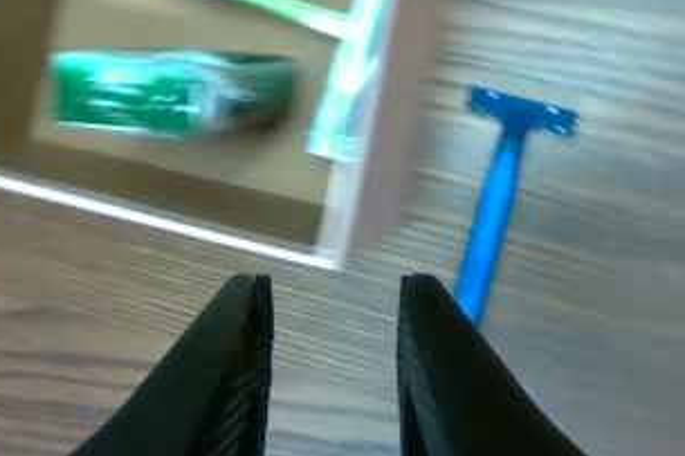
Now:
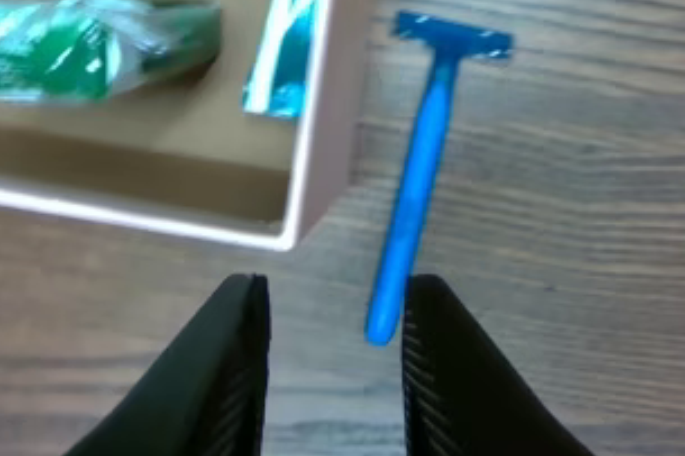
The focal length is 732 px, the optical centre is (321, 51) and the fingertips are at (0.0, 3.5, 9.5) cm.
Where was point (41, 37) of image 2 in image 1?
[140, 82]
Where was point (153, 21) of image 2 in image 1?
[240, 74]
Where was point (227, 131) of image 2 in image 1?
[293, 170]
